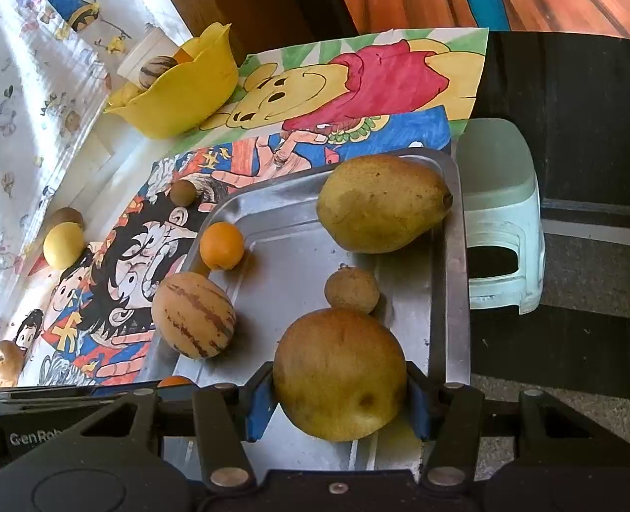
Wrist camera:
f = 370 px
(1) Answer this for the image: the spot at (155,499) closer to the camera than the spot at (398,15)?
Solution: Yes.
(2) How far does the spot at (315,37) lie from the point of view of this shot? Use cm. No need to be exact. Use a full sentence.
Solution: In this image, the depth of the spot at (315,37) is roughly 70 centimeters.
(3) Depth to the spot at (311,220), please. Use cm. No need to be exact. Use a full sentence.
Solution: In this image, the depth of the spot at (311,220) is roughly 26 centimeters.
(4) I wonder if the spot at (463,279) is further away from the camera than the spot at (507,286).
Solution: No.
